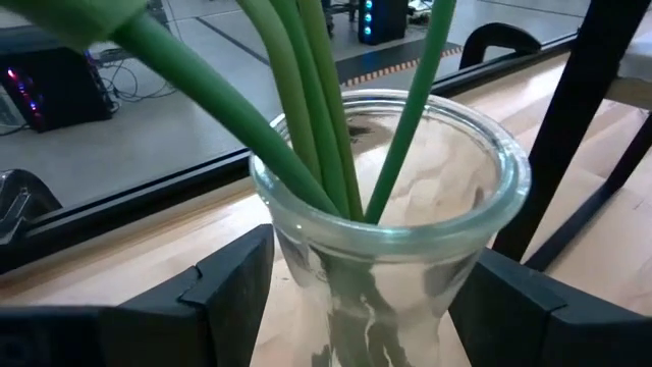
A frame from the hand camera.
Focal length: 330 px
At what distance from the camera does point <123, 90> appear? Give it in metres. -> It's roughly 2.40 metres from the lens.
Farther one, point <249, 320> or point <30, 37>? -> Probably point <30, 37>.
Point <603, 45> — depth? Give it in metres. -> It's about 0.08 metres away.
For my depth test, please say which of point <391, 42> and point <68, 274> is the farther object. -> It's point <391, 42>.
For this image, is point <233, 79> less than 2 metres away from the camera? Yes or no? -> no
What's the as-the-crow-flies distance from point <391, 42> to point <249, 320>? Give it in metres. -> I get 3.48 metres.
If you measured straight from point <68, 274> to point <30, 37> with a ruler, what would you get? Give it in metres. -> Roughly 2.52 metres in a straight line.
Find the real distance, not the image one, between point <603, 45> and point <233, 79>. Give it in metres. -> The distance is about 2.79 metres.
